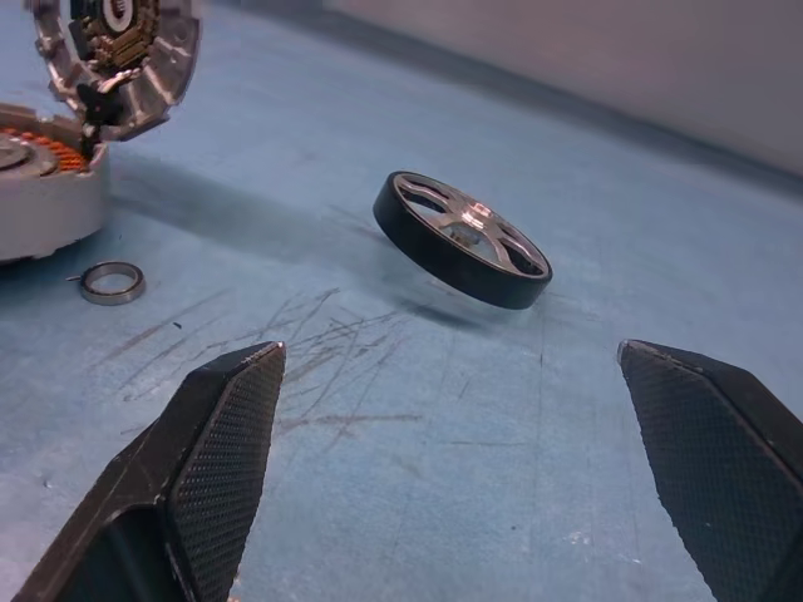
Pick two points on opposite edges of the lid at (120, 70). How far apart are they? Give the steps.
Physical span ~ 5.3 cm
Edge pixels: (48, 70), (192, 70)
Apparent span = 192 - 48 = 144 px
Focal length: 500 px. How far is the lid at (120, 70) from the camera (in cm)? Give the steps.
Depth = focal length * physical span / apparent span = 500 * 5.3 / 144 = 18.4 cm
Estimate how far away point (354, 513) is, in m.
0.144
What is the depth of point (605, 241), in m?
0.321
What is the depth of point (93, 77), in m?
0.175
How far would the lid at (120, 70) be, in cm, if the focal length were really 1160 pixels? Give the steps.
Depth = focal length * physical span / apparent span = 1160 * 5.3 / 144 = 42.7 cm
